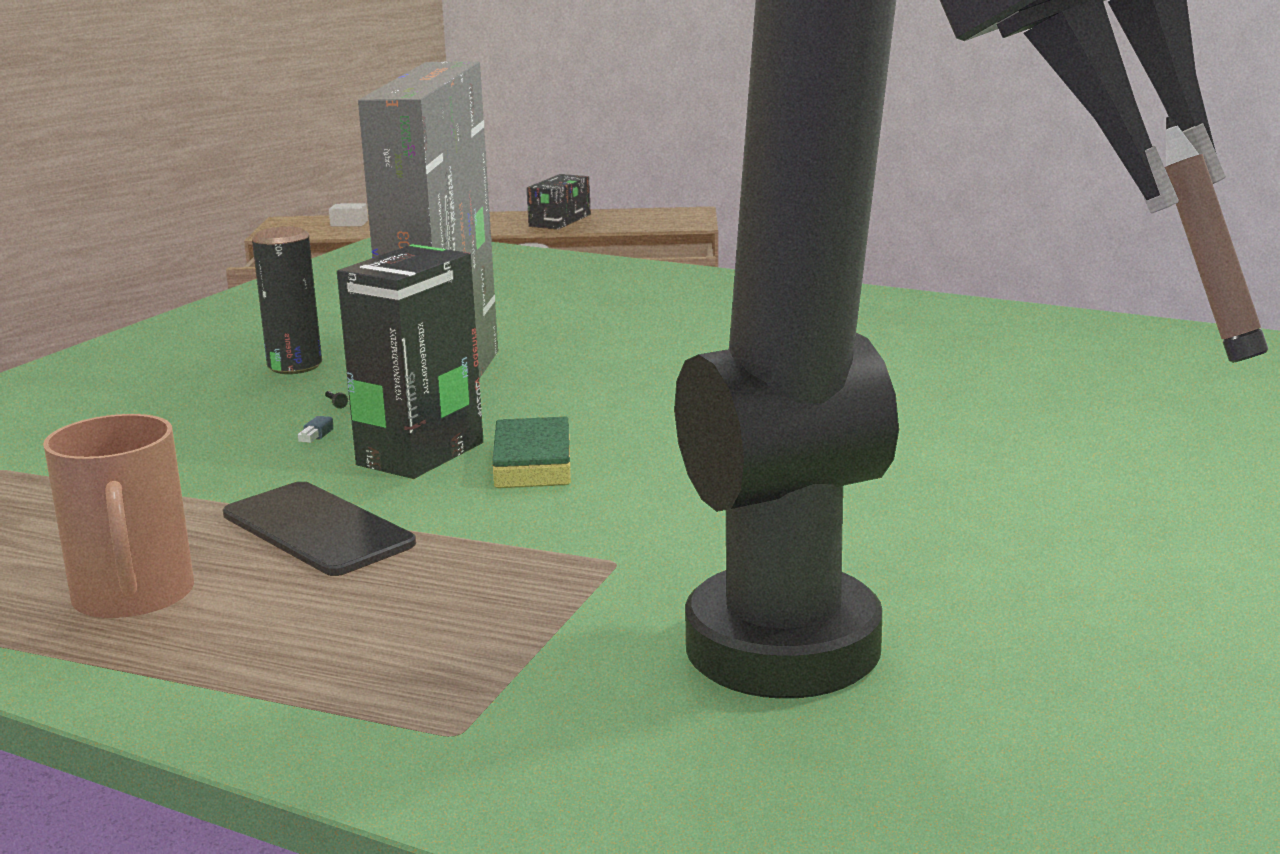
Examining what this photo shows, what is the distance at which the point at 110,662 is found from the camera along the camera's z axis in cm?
99.2

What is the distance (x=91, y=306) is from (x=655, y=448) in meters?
3.25

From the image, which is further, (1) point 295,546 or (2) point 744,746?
(1) point 295,546

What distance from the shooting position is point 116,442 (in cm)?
108.7

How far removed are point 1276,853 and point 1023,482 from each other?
0.47 m

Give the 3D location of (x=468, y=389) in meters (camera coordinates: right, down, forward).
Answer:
(-0.141, -0.031, 1.299)

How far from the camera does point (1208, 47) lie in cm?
305.6

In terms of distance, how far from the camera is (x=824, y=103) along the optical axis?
0.80 meters

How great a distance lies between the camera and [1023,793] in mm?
832

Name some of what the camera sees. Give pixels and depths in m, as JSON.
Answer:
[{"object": "bolt", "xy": [337, 399], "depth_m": 1.414}]

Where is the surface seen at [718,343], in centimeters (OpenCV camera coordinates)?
(7.8, -8.3, 156.7)

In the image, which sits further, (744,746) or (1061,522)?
(1061,522)

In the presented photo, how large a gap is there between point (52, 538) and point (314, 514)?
194mm

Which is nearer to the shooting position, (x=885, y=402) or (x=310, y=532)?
(x=885, y=402)

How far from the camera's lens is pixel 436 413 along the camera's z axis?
1269 millimetres

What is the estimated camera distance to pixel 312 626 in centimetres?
103.0

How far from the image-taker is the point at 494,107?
4.69 metres

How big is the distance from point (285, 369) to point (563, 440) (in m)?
0.38
